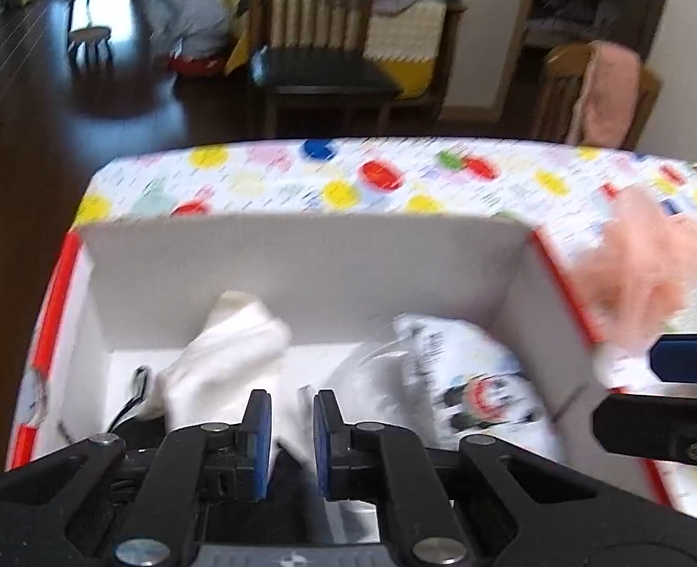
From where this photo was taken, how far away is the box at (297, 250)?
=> About 291 mm.
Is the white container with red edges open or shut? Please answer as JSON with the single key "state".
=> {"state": "open"}
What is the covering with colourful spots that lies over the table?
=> A tablecloth
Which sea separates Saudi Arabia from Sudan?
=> The Red Sea
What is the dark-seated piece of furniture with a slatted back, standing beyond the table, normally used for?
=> It is normally used for sitting on.
